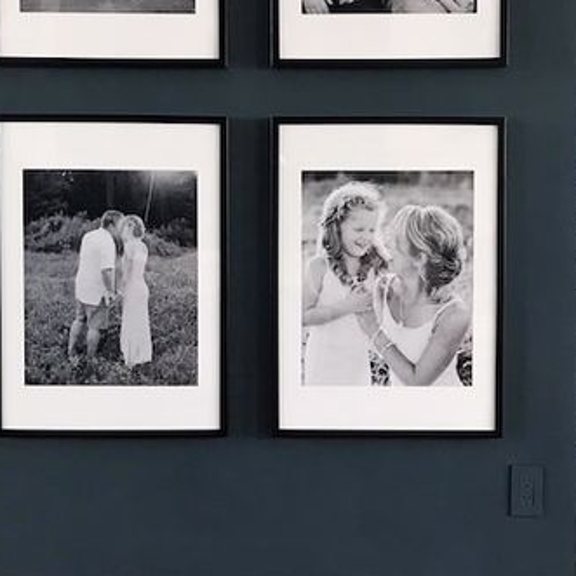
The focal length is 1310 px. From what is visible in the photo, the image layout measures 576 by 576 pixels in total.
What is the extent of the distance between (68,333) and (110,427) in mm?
241

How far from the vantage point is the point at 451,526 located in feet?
10.1

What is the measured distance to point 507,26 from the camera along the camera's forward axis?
2.97 m

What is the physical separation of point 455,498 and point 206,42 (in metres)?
1.22

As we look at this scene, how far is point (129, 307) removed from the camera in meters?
3.07

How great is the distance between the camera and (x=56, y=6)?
3.05 metres

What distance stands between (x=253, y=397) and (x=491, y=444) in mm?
574

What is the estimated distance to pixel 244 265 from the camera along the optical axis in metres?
3.09

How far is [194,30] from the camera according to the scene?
3036 millimetres

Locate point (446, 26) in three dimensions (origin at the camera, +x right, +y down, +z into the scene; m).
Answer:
(0.36, -0.60, 2.98)

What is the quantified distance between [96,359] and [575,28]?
1349mm

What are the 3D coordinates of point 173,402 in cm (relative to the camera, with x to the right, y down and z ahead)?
(-27, 27, 308)

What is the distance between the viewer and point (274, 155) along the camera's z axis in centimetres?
302

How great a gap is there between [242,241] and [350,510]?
0.69m

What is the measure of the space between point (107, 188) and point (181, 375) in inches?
18.4

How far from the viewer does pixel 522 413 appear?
3.05 metres

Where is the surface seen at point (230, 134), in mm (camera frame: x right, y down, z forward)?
(-133, -357, 3061)

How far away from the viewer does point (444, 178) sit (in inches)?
118
